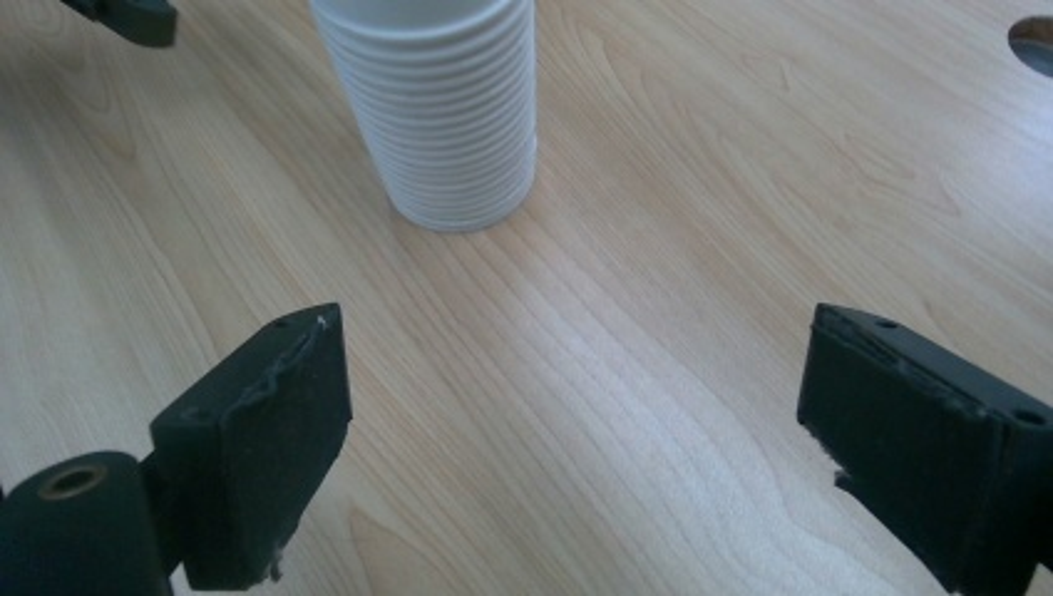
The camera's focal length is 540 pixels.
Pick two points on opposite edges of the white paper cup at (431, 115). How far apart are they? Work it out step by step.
Actual size ≈ 6.6 cm
Opposite edges: (356, 115), (535, 115)
Apparent size = 535 − 356 = 179 px
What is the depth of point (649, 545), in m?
0.19
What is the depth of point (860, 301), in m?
0.23
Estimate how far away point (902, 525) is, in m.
0.07
